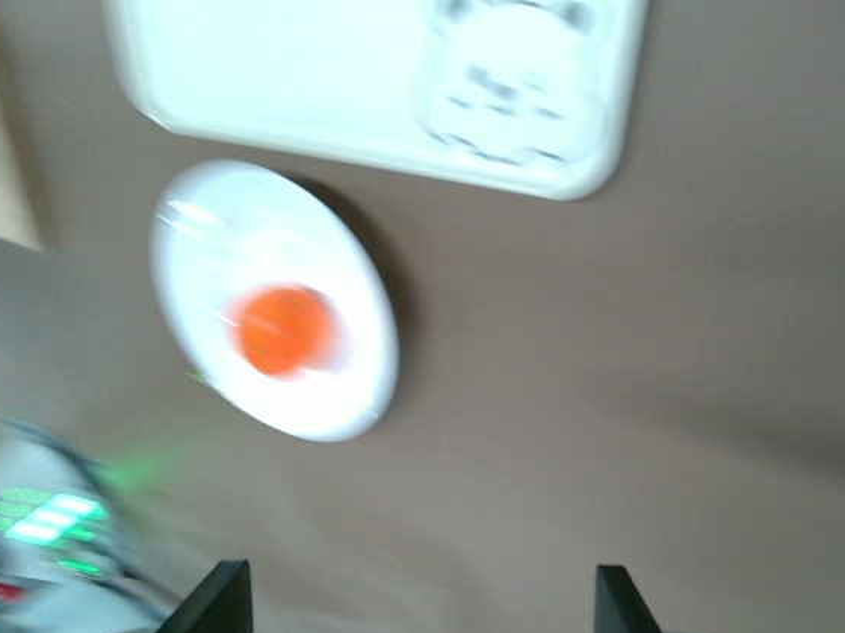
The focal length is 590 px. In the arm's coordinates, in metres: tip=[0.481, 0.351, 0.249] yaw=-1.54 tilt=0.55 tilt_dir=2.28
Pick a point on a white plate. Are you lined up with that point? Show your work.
White plate: pixel (236, 233)
Going straight down, the gripper lands at: (614, 302)
Error right in the picture ≈ -0.299 m
Error up in the picture ≈ 0.019 m
Picture right, in the arm's axes = (cos(yaw), sin(yaw)) = (cos(-1.54), sin(-1.54)) = (0.031, -1.000)
Picture up, in the arm's axes = (-sin(yaw), cos(yaw)) = (1.000, 0.031)
Move = error right · picture right + error up · picture up = -0.299 · (0.031, -1.000) + 0.019 · (1.000, 0.031) = (0.010, 0.300) m
Target = tip + move = (0.481, 0.351) + (0.010, 0.300) = (0.491, 0.651) m
Length of the move = √(0.010² + 0.300²) = 0.300 m
Lined up (within 0.02 m)? 0.300 ≥ 0.02, so no
